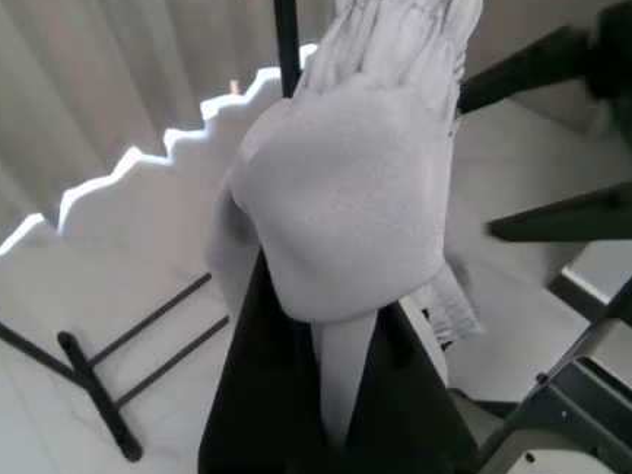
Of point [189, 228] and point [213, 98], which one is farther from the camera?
Point [213, 98]
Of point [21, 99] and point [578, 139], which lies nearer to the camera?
Point [21, 99]
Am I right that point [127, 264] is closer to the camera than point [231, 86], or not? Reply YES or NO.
YES
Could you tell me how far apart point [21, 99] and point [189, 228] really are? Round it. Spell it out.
Fifty-eight centimetres
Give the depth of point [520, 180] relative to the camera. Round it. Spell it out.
One hundred fifty-two centimetres
